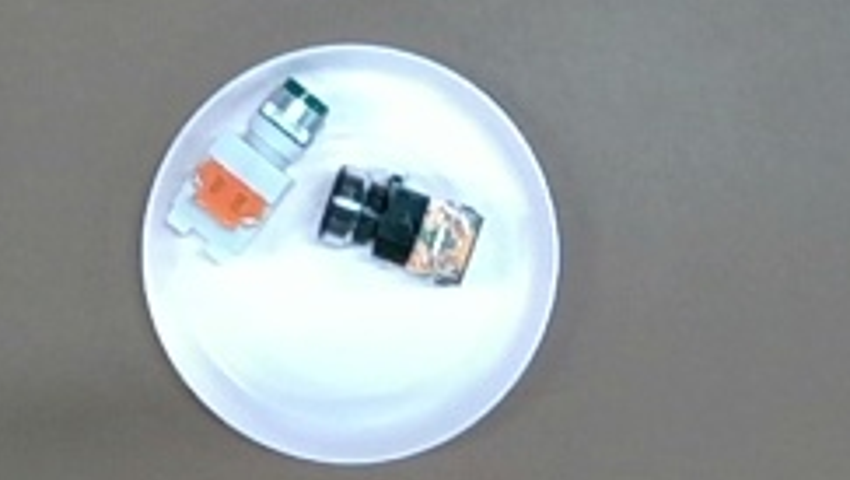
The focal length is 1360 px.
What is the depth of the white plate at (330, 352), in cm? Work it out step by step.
Actual size ≈ 18.4 cm
Opposite edges: (349, 47), (349, 460)
Size in the image = 460 − 47 = 413 px
Distance from the camera = focal length × actual size ÷ size in the image = 1360 × 18.4 ÷ 413 = 60.6 cm
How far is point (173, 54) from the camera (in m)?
0.605
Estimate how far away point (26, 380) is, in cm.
62.7
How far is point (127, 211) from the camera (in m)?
0.615
